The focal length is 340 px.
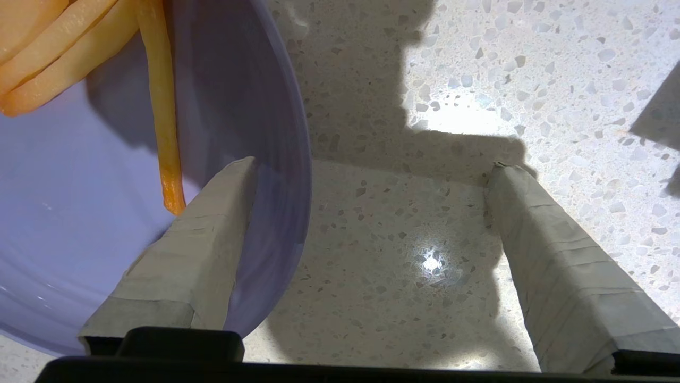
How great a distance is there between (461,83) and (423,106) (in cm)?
1.5

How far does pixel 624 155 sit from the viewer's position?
119 mm

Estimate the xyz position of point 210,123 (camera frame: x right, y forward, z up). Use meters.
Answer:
(-0.053, 0.140, 0.028)

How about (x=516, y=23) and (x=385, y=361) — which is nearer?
(x=516, y=23)

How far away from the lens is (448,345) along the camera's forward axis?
15.8cm

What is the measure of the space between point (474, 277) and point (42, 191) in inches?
7.90

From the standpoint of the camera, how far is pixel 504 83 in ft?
0.38

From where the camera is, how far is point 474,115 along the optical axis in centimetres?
12.2

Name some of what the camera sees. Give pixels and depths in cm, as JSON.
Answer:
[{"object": "fries", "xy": [64, 48], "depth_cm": 12.9}]

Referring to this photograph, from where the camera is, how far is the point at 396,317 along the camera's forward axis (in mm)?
156

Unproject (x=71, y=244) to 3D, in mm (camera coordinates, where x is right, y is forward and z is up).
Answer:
(-133, 170, -26)

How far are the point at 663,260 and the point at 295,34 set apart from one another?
164mm

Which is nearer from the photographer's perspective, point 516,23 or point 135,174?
point 516,23

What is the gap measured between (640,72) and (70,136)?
22.0 cm

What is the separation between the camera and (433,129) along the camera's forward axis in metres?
0.12

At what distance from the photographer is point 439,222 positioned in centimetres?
13.5

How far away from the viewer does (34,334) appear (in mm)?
163
